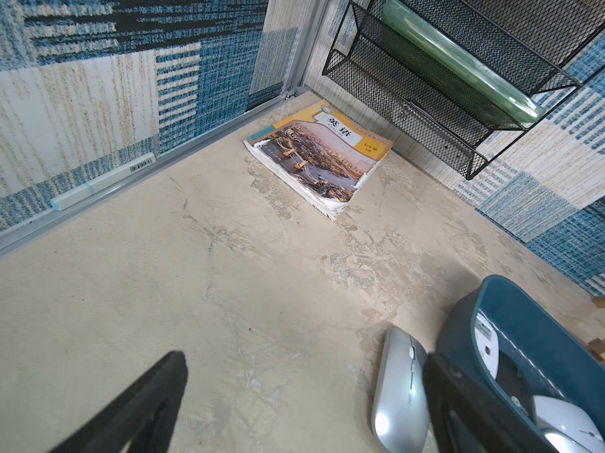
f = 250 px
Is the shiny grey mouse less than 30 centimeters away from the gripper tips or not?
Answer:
Yes
